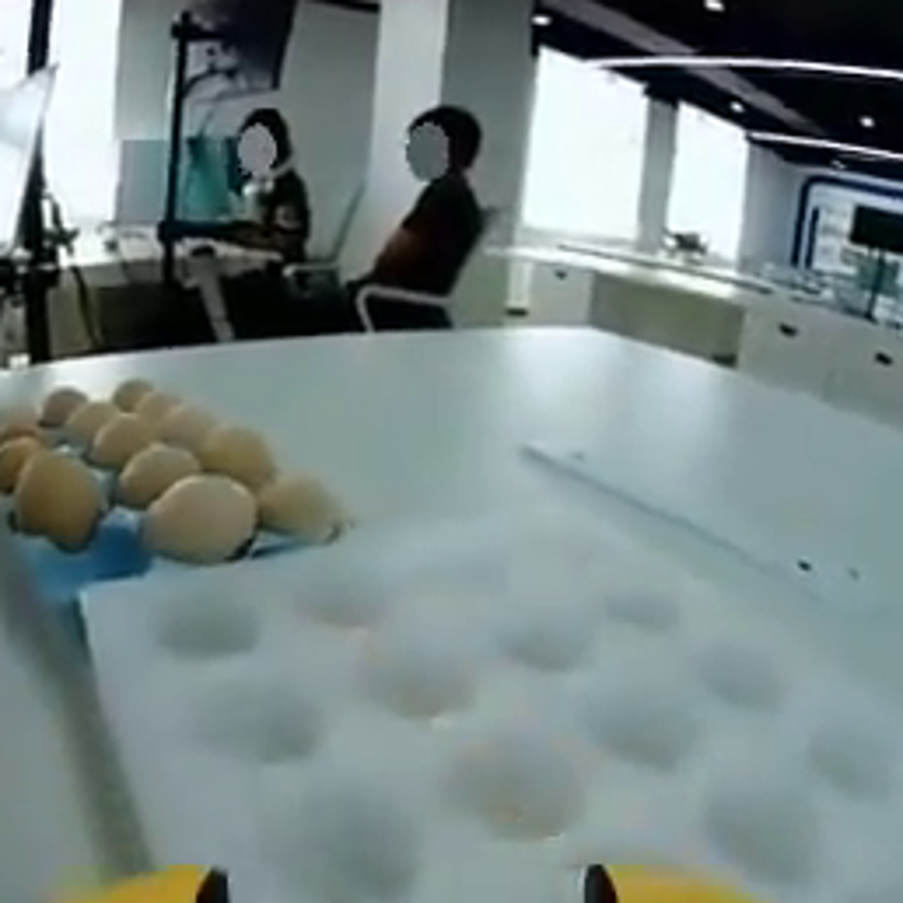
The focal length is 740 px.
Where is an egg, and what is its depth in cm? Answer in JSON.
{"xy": [201, 519], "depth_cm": 29.7}
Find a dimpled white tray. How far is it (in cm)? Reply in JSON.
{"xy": [404, 726], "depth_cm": 21.2}
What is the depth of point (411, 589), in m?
0.284
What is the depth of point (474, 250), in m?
2.210
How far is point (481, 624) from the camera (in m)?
0.264
